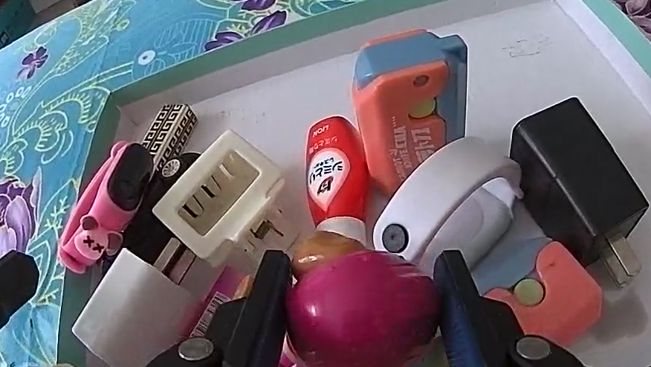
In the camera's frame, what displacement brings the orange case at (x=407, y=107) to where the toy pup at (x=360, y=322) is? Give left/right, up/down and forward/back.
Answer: left by 16 mm; down by 51 mm; back by 60 mm
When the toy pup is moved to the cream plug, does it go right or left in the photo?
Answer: left
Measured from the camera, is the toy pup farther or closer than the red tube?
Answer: closer
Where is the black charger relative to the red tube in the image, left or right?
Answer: right
